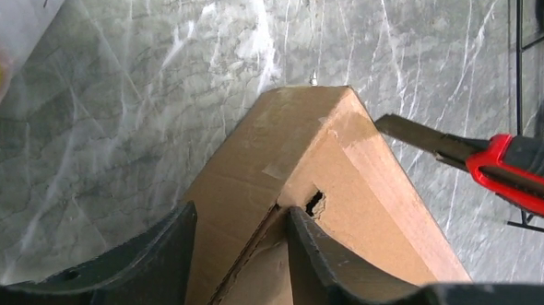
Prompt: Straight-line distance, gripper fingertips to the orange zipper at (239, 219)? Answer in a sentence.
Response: I don't see any orange zipper in this image.

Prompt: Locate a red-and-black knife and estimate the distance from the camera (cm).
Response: (509, 159), 12.9cm

